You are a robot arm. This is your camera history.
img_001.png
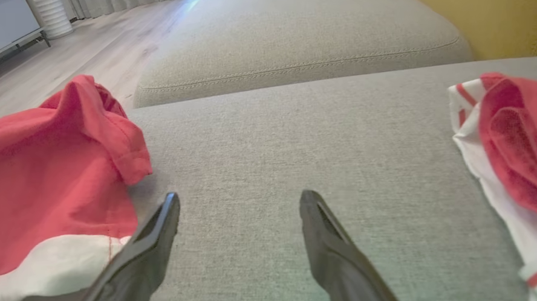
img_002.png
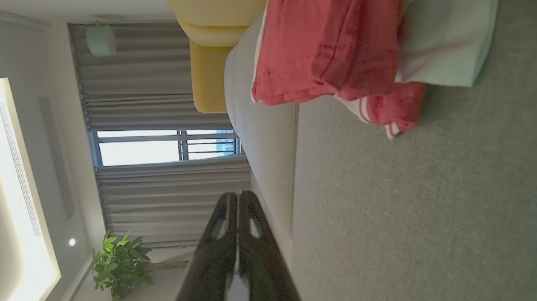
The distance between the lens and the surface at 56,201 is 3191 mm.
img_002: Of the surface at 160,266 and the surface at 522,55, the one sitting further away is the surface at 160,266.
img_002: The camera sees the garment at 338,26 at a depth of 139 mm.
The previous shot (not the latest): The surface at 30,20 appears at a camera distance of 2298 mm.
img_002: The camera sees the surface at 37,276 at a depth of 2661 mm.
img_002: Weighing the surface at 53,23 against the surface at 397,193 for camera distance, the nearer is the surface at 397,193.
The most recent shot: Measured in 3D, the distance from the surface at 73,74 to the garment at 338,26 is 3972 mm.
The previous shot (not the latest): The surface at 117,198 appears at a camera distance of 167 mm.
